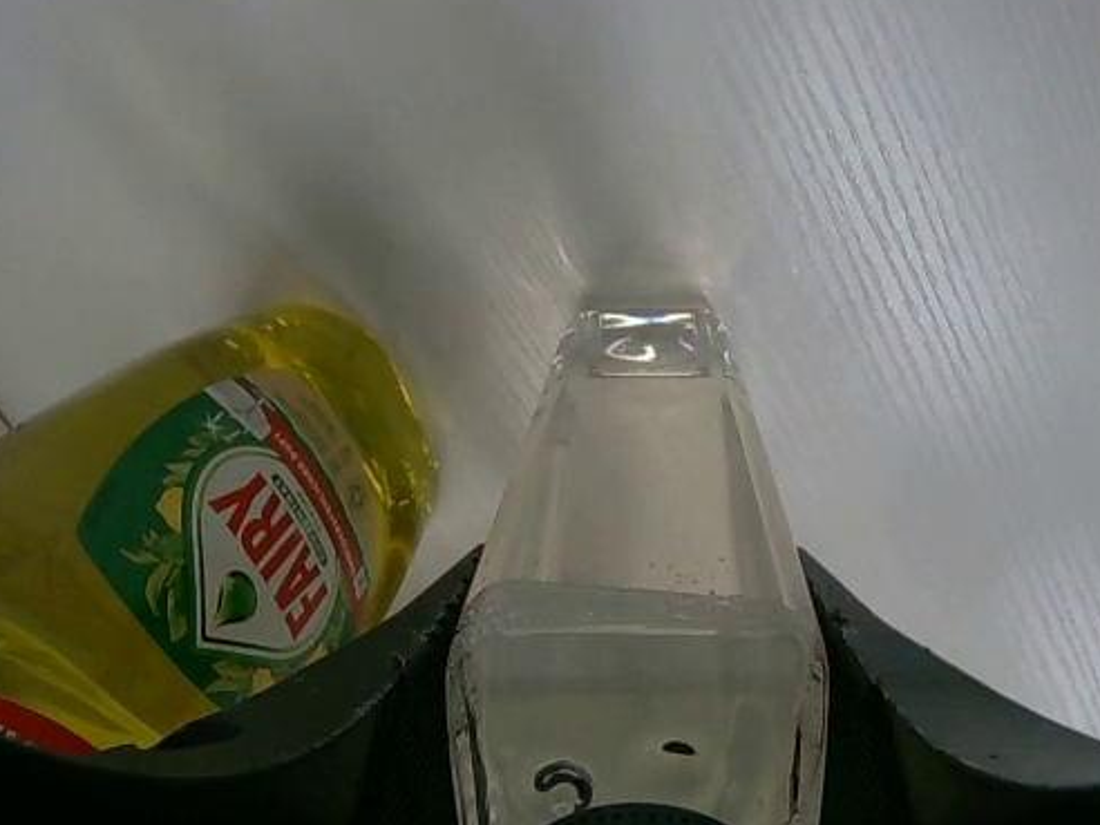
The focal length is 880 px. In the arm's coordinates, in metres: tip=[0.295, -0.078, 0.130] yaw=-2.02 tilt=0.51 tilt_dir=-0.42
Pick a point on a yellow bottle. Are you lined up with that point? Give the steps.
Yellow bottle: at (200, 524)
Going straight down, the gripper lands at: (642, 560)
Error right in the picture ~ -0.085 m
Error up in the picture ~ -0.002 m
Picture right, in the arm's axes = (cos(yaw), sin(yaw)) = (cos(-2.02), sin(-2.02)) = (-0.434, -0.901)
Picture up, in the arm's axes = (-sin(yaw), cos(yaw)) = (0.901, -0.434)
Move = error right * picture right + error up * picture up = -0.085 * (-0.434, -0.901) + (-0.002) * (0.901, -0.434) = (0.035, 0.077) m
Target = tip + move = (0.295, -0.078) + (0.035, 0.077) = (0.330, -0.001) m
Distance to move = sqrt(0.035**2 + 0.077**2) = 0.085 m
Lined up (within 0.02 m)? 0.085 >= 0.02, so no
